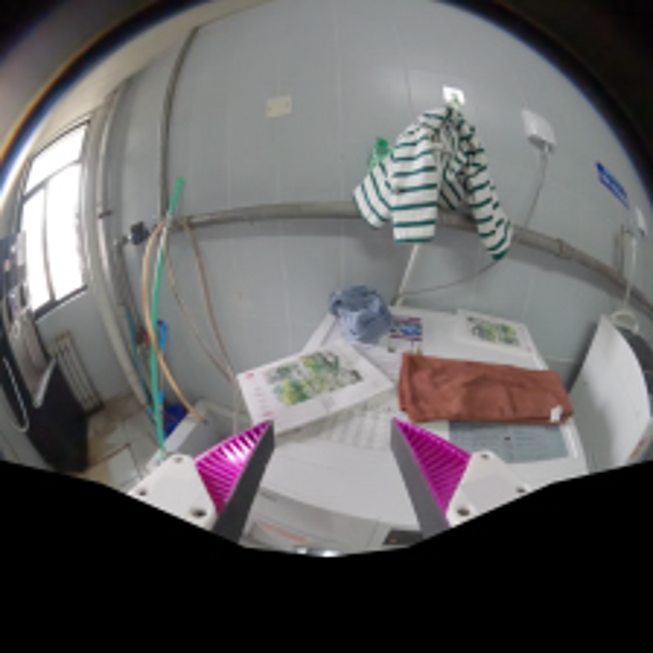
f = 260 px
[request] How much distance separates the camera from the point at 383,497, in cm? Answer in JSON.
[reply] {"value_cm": 25}
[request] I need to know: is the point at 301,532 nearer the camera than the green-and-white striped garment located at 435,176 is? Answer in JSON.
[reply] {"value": true}
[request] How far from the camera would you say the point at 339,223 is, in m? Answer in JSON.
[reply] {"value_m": 0.71}
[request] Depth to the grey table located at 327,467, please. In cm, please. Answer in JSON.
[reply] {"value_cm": 30}
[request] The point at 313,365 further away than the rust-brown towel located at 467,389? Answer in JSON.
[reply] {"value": true}
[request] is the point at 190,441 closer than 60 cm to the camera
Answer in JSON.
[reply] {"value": false}
